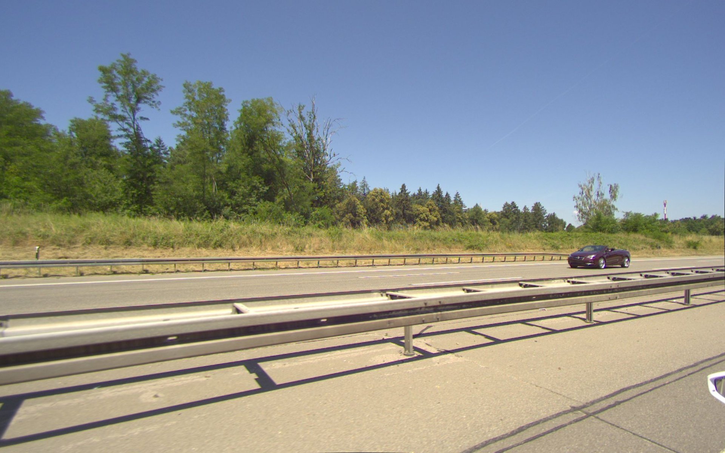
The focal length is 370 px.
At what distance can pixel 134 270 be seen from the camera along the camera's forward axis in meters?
18.5

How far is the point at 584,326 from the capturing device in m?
6.05

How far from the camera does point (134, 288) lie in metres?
11.3

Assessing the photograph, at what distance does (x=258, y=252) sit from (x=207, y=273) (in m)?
6.11

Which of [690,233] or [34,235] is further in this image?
[690,233]

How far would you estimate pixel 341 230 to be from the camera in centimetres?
2936

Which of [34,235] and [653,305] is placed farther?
[34,235]

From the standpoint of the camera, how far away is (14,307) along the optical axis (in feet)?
26.3

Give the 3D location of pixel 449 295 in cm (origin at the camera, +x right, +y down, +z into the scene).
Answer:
(101, 77, 446)

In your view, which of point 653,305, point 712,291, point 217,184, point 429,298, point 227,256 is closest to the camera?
point 429,298

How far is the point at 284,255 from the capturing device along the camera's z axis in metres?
22.2

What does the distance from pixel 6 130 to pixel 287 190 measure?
28.7 m

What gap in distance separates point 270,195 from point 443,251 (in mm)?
23582

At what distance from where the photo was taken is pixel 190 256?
19.6 metres

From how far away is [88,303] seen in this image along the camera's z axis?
848 cm

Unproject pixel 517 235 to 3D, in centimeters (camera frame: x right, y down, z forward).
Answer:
(1628, 64, 3970)

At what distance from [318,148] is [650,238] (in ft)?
156

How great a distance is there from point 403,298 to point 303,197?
124 feet

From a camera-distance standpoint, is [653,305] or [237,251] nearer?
[653,305]

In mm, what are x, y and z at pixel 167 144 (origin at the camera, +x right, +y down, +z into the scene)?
(-37424, -15296, 70146)

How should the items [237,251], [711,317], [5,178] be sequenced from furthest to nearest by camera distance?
[5,178] > [237,251] > [711,317]

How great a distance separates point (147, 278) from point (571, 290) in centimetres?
1499

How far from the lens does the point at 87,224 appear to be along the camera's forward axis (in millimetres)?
20822
